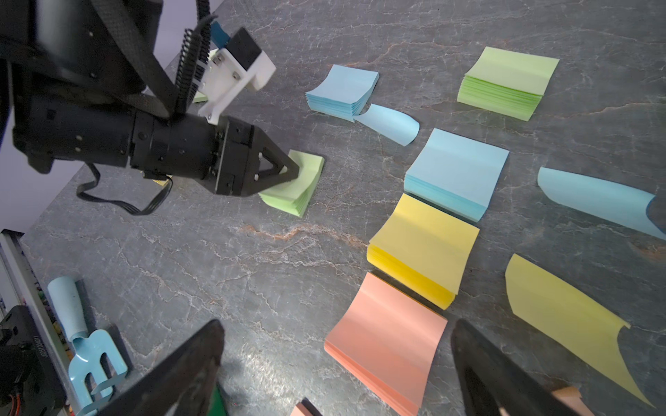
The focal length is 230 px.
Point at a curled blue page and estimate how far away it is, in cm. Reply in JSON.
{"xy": [392, 123], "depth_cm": 29.3}
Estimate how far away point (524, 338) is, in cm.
18.6
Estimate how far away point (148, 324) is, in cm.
28.7
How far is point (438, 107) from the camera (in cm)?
28.9
